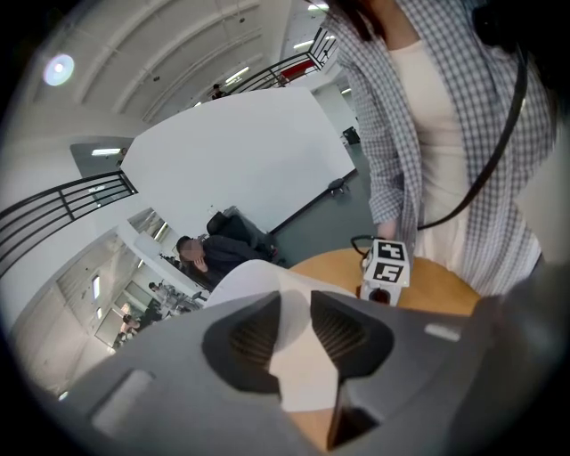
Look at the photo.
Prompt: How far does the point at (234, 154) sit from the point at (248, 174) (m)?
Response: 0.41 m

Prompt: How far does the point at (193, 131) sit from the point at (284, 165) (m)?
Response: 1.69 m

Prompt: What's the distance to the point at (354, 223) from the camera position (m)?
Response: 1.66 m

